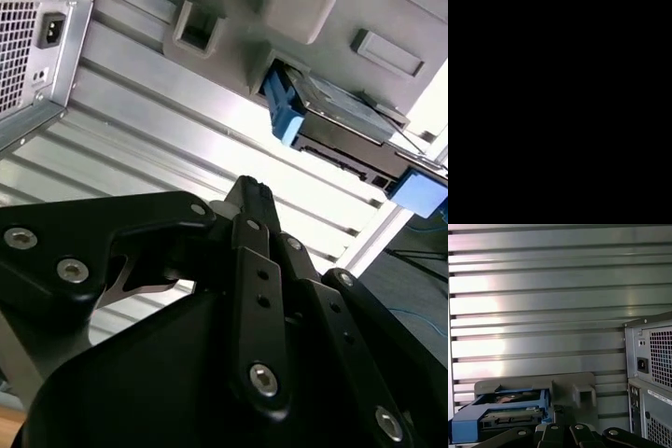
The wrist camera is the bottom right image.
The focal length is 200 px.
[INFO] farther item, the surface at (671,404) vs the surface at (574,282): the surface at (574,282)
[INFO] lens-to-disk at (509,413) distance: 21.7 cm
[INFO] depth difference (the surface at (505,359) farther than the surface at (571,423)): 22.9 cm
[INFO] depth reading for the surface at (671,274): 38.1 cm
